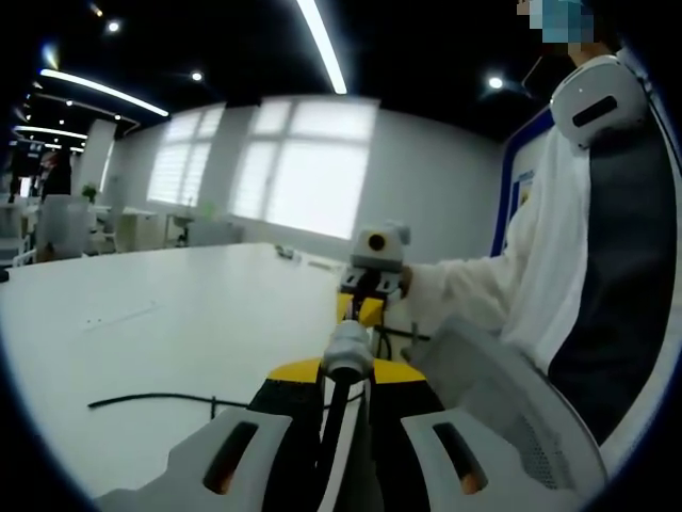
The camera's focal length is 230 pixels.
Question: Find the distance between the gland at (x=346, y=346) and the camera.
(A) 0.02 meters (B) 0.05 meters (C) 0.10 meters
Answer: (C) 0.10 meters

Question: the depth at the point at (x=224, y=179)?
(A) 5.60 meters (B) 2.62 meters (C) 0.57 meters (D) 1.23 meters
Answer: (B) 2.62 meters

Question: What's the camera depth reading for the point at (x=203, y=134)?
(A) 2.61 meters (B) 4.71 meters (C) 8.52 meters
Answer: (A) 2.61 meters

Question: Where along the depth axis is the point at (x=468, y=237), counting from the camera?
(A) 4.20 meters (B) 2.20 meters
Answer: (B) 2.20 meters

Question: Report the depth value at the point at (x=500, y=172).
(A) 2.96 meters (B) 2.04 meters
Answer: (B) 2.04 meters

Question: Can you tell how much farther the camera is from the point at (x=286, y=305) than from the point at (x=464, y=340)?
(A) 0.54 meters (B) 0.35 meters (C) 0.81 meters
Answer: (A) 0.54 meters

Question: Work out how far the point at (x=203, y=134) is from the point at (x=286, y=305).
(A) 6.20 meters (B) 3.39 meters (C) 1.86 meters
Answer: (B) 3.39 meters

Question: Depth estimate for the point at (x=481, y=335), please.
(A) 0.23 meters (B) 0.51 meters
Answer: (A) 0.23 meters

